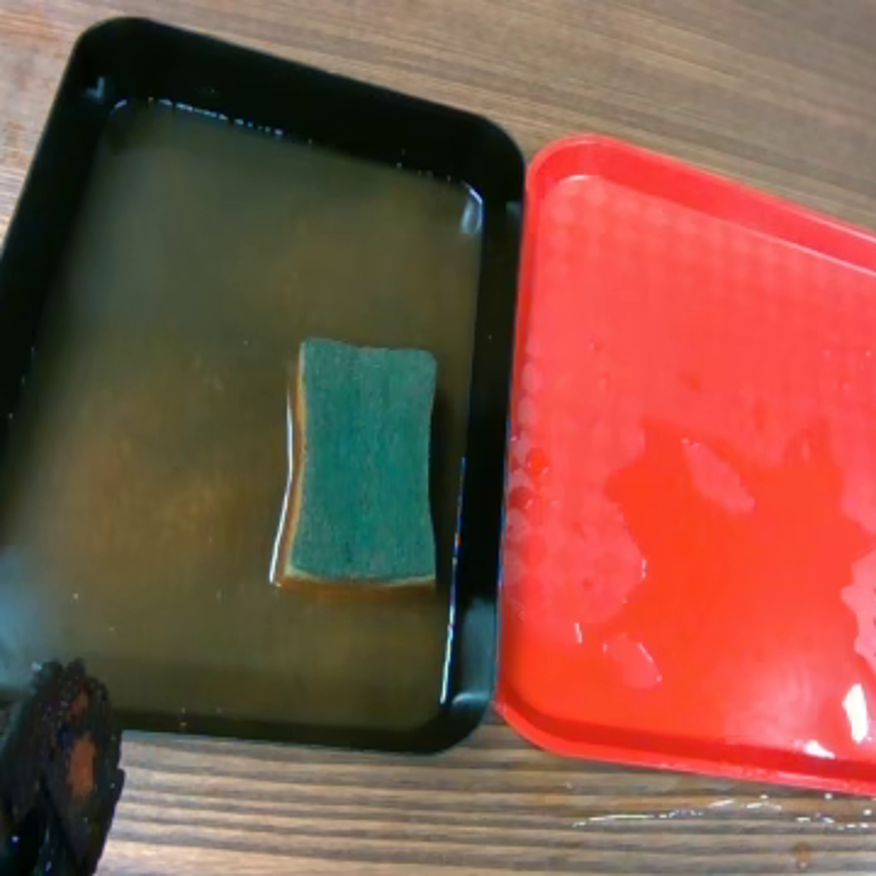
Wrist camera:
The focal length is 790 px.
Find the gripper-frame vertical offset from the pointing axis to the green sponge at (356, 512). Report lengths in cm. 7.6 centimetres down
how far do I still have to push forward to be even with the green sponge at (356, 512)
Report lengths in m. 0.174 metres
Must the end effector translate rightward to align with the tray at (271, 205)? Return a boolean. False
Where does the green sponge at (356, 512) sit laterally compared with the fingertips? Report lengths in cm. 5.4 centimetres to the left
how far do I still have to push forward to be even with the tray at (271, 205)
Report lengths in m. 0.285 metres
